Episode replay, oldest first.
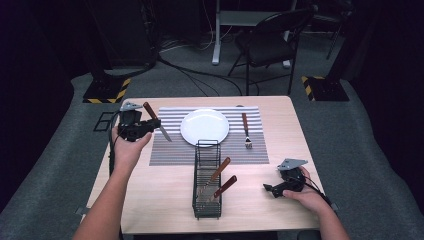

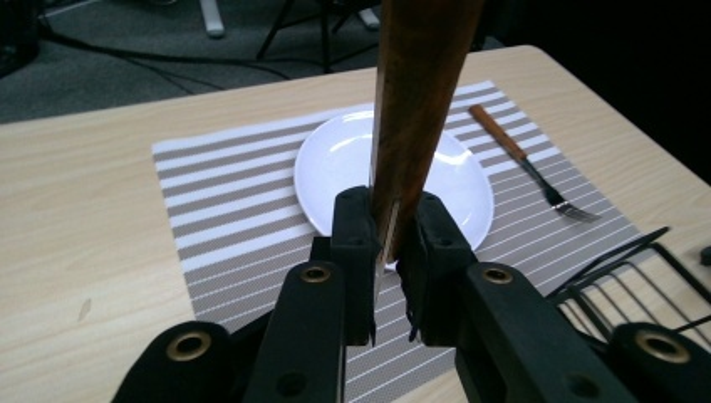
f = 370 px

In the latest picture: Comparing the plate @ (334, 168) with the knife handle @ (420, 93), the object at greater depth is the plate.
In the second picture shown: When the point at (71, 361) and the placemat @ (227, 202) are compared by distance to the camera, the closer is the point at (71, 361).
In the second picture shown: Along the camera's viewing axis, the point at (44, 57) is 132.6 cm out.
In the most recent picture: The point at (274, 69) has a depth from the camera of 148.8 cm.
